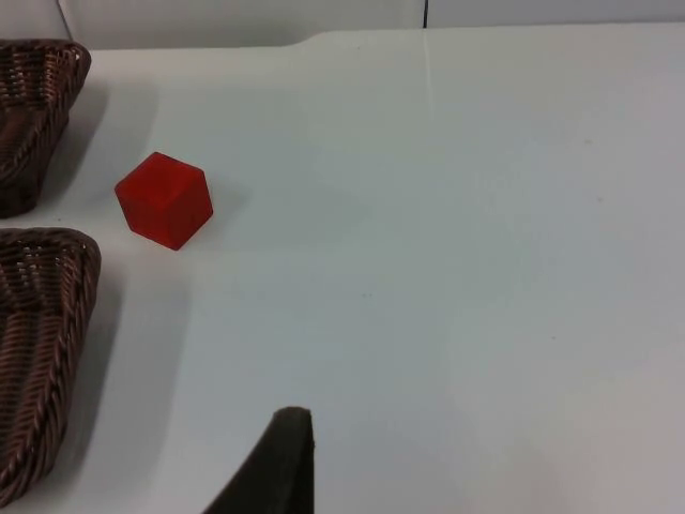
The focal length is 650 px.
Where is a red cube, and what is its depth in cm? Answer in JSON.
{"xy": [164, 199], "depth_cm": 49.6}
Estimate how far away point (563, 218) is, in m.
0.53
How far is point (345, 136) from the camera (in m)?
0.61
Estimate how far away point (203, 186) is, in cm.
52.3
